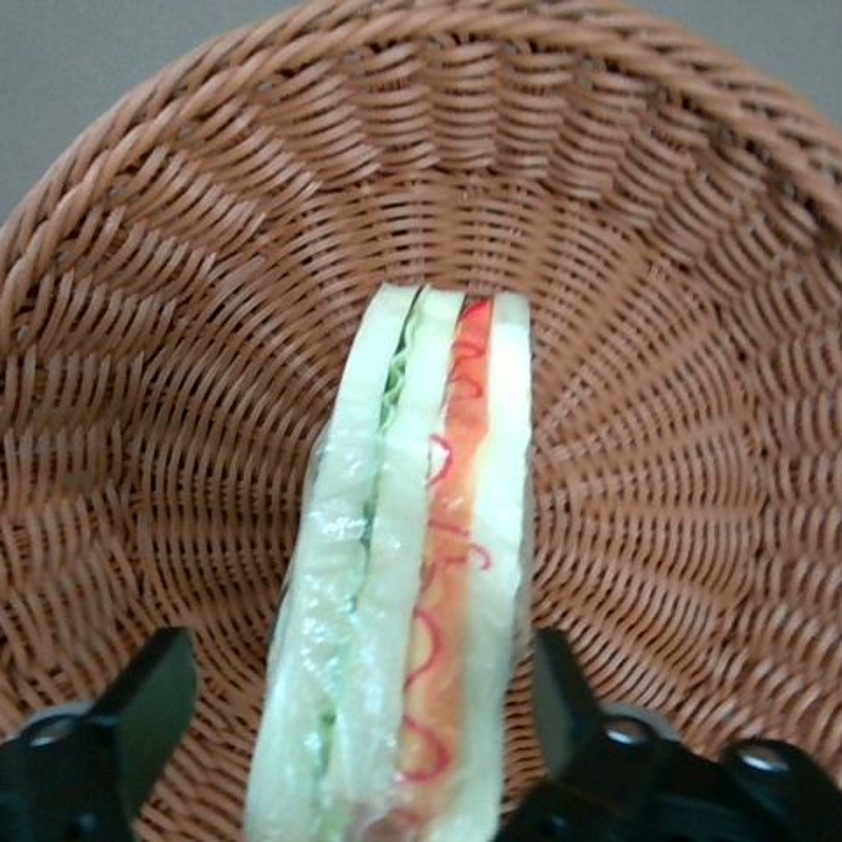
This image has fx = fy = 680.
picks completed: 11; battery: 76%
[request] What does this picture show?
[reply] A wrapped sandwich with green and orange-red fillings lies in a round brown wicker basket, with the dark jaws of a gripper at the bottom of the view.
[request] Tell me if the sandwich near column 413, row 562 is further right than the fingers.
[reply] yep
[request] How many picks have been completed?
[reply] 11 picks have been completed.
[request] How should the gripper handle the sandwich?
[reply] Grip it gently by its sides so the soft-looking bread isn't squashed.
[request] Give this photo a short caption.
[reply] A gripper reaches for a sandwich in a wicker basket.
[request] In the wrist camera image, does the gripper need to move up or down to point straight at the sandwich near column 413, row 562?
[reply] up
